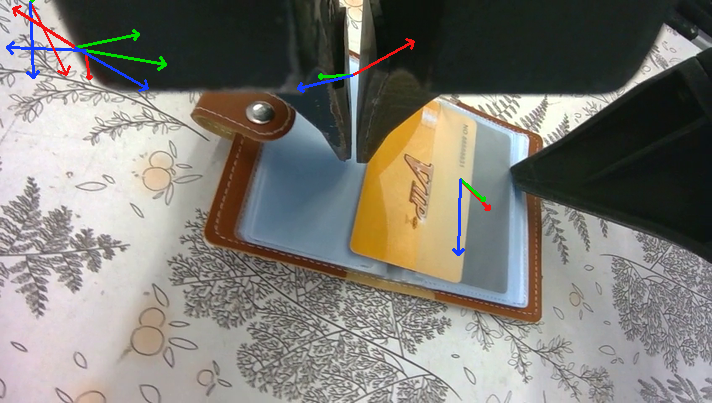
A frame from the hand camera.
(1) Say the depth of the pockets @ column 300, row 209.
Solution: 14.4 cm
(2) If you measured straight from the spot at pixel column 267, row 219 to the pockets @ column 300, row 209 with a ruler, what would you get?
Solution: 1.3 cm
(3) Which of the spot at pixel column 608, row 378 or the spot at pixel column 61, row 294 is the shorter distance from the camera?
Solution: the spot at pixel column 61, row 294
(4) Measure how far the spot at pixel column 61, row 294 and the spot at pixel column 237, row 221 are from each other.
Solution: 6.3 cm
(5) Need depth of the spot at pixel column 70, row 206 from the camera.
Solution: 13.0 cm
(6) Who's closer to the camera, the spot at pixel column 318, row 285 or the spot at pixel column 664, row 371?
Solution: the spot at pixel column 318, row 285
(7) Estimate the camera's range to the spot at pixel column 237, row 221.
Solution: 13.7 cm
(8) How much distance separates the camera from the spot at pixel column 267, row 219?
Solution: 13.9 cm
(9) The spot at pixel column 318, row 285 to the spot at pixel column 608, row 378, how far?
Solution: 16.3 cm
